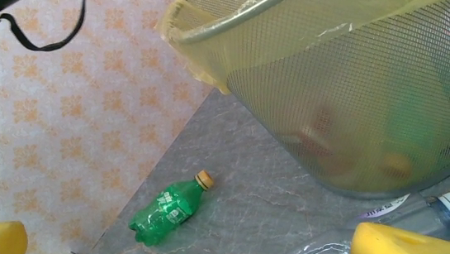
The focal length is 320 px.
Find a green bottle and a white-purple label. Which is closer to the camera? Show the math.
Green bottle: at (177, 202), depth ≈ 52.6 cm
White-purple label: at (388, 208), depth ≈ 30.3 cm
Depths: 30.3 < 52.6
Answer: white-purple label
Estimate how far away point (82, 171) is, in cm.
73.6
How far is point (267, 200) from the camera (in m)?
0.471
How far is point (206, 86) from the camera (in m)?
0.906
